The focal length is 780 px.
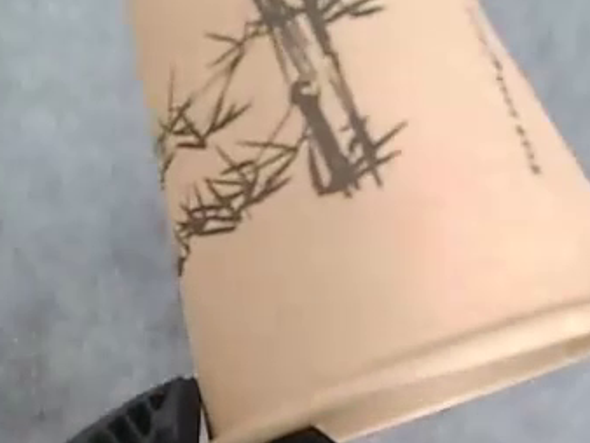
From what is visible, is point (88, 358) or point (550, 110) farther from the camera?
point (550, 110)

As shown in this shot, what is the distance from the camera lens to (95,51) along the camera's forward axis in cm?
31.9

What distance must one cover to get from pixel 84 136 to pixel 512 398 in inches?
8.90

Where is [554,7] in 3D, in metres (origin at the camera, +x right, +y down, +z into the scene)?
(0.148, -0.122, 0.467)

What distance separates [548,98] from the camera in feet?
1.449

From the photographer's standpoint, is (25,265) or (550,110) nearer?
(25,265)

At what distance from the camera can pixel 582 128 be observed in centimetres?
44.7

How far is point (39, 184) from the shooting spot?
11.46 inches

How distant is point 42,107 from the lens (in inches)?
11.87

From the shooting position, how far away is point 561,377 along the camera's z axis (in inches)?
15.21

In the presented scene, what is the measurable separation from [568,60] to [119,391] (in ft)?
1.049

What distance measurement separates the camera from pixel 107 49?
322 millimetres

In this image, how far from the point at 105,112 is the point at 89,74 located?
0.055ft

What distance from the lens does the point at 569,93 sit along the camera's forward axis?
45.1 centimetres

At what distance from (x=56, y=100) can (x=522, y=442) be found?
0.254 meters

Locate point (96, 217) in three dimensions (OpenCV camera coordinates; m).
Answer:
(-0.075, -0.002, 0.298)

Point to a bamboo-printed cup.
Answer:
(367, 154)
